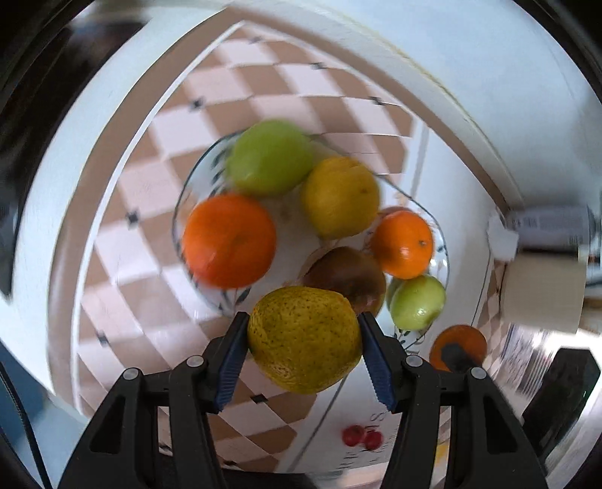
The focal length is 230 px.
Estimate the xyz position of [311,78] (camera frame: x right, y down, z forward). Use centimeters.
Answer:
(0.9, -19.3, 19.7)

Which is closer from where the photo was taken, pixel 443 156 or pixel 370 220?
pixel 370 220

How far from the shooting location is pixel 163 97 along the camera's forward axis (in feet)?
0.498

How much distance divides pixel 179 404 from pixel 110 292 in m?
0.168

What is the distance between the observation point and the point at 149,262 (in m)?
0.163

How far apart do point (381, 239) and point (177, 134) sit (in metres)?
0.204

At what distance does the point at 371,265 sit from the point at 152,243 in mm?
175

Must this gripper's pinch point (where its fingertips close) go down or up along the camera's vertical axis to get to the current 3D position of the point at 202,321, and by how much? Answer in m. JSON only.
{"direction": "down", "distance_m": 0.022}

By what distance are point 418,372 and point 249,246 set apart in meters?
0.109

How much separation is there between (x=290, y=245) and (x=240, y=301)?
2.45 inches

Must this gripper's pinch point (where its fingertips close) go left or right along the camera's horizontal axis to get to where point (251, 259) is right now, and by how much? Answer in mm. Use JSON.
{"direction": "left", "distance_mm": 30}

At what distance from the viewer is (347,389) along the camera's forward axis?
229mm

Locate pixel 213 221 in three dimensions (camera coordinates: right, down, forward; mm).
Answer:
(-52, -20, 127)

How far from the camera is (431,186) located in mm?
254

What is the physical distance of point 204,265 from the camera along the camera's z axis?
0.426 feet

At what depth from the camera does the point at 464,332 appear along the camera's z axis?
14.7cm

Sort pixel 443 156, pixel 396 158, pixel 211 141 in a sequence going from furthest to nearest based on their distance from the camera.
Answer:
pixel 443 156 > pixel 396 158 > pixel 211 141

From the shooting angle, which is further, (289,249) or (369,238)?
(369,238)

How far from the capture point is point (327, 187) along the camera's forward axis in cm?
14.4

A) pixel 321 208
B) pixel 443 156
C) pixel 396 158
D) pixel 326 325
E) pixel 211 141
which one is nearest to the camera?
pixel 326 325

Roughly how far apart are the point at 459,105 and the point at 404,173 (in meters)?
0.164

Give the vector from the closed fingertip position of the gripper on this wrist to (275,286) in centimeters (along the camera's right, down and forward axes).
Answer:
(-2.3, -0.9, 5.9)

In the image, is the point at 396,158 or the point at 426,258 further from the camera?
the point at 396,158

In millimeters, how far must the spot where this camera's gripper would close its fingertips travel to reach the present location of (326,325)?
41

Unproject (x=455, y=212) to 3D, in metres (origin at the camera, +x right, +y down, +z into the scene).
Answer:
(0.217, -0.062, 0.273)

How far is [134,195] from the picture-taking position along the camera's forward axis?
0.154 m

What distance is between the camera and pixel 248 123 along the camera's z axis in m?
0.182
